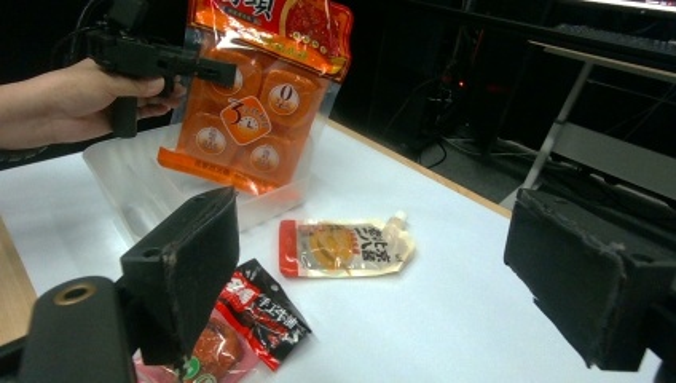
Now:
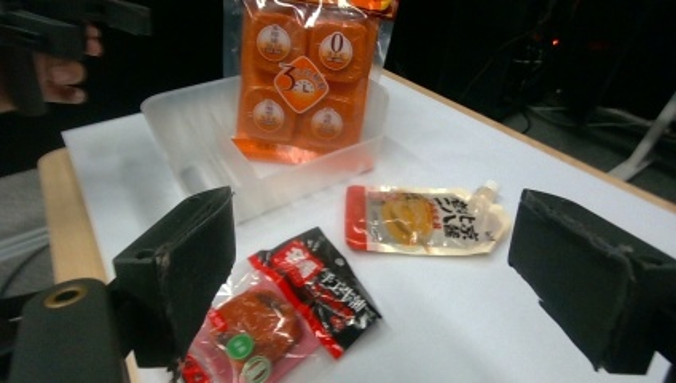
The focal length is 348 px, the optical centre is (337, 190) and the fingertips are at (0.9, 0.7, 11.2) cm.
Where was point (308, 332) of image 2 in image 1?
[248, 350]
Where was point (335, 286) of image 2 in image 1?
[271, 308]
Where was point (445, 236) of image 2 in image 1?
[363, 260]
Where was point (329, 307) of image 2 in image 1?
[266, 327]
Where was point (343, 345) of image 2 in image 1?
[279, 358]
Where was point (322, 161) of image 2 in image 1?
[259, 200]
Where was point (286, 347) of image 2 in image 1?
[229, 364]
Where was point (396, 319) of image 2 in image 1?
[323, 332]
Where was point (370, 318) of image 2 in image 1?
[301, 333]
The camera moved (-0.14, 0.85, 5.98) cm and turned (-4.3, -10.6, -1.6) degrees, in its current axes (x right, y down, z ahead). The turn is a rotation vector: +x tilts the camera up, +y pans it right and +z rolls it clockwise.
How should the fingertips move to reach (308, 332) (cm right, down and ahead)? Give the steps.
In image 1: (248, 350)
Lens distortion: small
Without the rotation = (248, 350) rotated by (4.3, 10.6, 1.6) degrees = (312, 314)
Shift in y = 314 - 332 = -18 px
Pixels from centre = 314 - 190 = 124 px
Depth = (focal length * move down - pixels from centre * move ahead) / shift = (348 * 0.85 - 124 * 5.98) / (-18) = (295.8 - 741.52) / (-18) = -445.72 / (-18) = 24.8 cm
Right of the camera = (x - centre x) * depth / focal length = (308 - 337) * 24.8 / 348 = -2.1 cm
Down from the camera = (y - centre y) * depth / focal length = (332 - 190) * 24.8 / 348 = 10.1 cm
From the fingertips = (right, down, depth) - fingertips = (-2.1, 10.1, 24.8) - (0.9, 0.7, 11.2) = (-3.0, 9.4, 13.6) cm
Would the fingertips close on that exact spot? no
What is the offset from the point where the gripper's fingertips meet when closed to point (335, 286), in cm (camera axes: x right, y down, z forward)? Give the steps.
In image 1: (271, 308)
Lens distortion: small
Without the rotation = (271, 308) rotated by (4.3, 10.6, 1.6) degrees = (334, 277)
Shift in y = 277 - 286 = -9 px, too small to triangulate
Depth: about 27.7 cm
Right of the camera = (x - centre x) * depth / focal length = (335 - 337) * 27.7 / 348 = -0.2 cm
Down from the camera = (y - centre y) * depth / focal length = (286 - 190) * 27.7 / 348 = 7.6 cm
From the fingertips = (right, down, depth) - fingertips = (-0.2, 7.6, 27.7) - (0.9, 0.7, 11.2) = (-1.1, 6.9, 16.5) cm
Would the fingertips close on that exact spot? no
